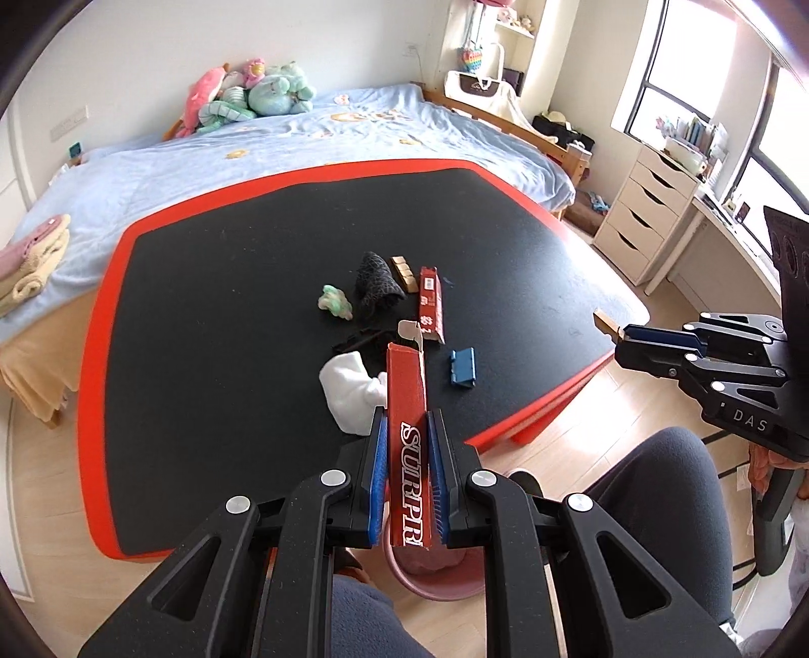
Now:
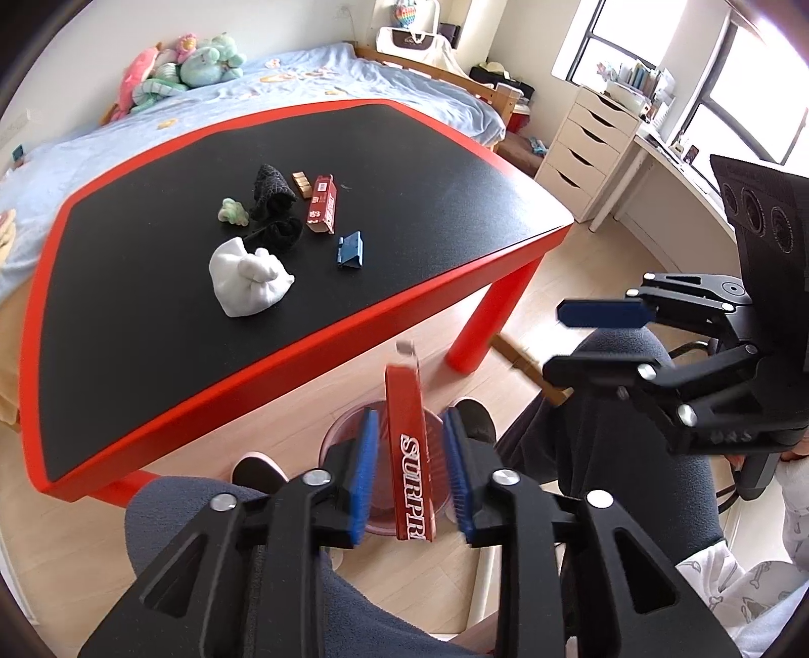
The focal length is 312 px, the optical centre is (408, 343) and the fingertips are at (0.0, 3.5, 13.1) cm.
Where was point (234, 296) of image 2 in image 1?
[355, 420]
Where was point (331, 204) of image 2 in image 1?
[439, 306]
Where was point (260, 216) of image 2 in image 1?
[366, 314]
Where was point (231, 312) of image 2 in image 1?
[347, 428]
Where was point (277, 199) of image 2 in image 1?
[386, 298]
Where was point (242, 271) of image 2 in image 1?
[367, 397]
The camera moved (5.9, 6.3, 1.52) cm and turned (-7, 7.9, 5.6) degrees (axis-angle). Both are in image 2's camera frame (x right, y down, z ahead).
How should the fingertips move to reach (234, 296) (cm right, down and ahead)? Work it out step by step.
Match in image 1: (355, 420)
Lens distortion: too large to triangulate
Estimated depth ≈ 18.8 cm
Right of the camera ≈ -11.9 cm
Down from the camera ≈ -3.2 cm
Offset = (right, down, depth) − fingertips = (-11.9, -3.2, 18.8) − (0.0, 3.5, 13.1) = (-11.9, -6.7, 5.7) cm
Would closing now pinch that exact spot? no
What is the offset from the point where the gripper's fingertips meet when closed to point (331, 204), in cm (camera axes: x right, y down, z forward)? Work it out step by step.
Match in image 1: (439, 306)
Lens distortion: too large to triangulate
Estimated depth ≈ 27.7 cm
Right of the camera ≈ -7.5 cm
Down from the camera ≈ -13.5 cm
Offset = (right, down, depth) − fingertips = (-7.5, -13.5, 27.7) − (0.0, 3.5, 13.1) = (-7.5, -17.0, 14.6) cm
Would closing now pinch that exact spot? no
